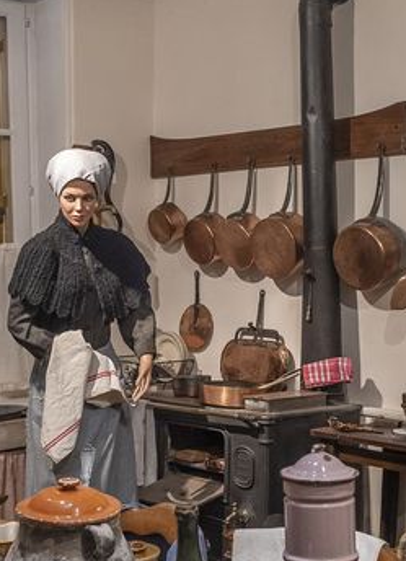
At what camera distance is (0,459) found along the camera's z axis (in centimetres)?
487

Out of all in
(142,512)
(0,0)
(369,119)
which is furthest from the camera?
(0,0)

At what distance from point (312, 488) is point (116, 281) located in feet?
8.14

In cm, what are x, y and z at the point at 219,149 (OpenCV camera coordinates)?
(8, -67, 549)

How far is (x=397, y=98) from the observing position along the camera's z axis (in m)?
4.71

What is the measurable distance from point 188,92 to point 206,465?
2088 mm

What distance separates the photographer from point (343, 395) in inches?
186

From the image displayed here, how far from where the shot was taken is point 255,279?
17.4ft

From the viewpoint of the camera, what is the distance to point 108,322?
164 inches

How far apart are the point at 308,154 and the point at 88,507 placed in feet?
10.1

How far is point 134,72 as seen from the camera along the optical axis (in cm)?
585

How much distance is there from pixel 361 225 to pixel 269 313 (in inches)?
31.2

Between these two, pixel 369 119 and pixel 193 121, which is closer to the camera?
pixel 369 119

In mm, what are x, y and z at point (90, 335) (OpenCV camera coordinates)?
(-444, 215, 4115)

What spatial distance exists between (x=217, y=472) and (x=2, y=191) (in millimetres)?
2009

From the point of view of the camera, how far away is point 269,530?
2339 millimetres

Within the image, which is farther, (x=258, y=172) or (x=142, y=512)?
(x=258, y=172)

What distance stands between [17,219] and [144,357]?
1801 mm

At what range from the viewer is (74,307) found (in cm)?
402

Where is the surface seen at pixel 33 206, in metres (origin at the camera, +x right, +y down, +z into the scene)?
(-0.92, -0.40, 5.73)

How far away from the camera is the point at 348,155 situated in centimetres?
487

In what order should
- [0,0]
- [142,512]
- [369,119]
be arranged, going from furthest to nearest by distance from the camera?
1. [0,0]
2. [369,119]
3. [142,512]

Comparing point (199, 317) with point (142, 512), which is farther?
point (199, 317)
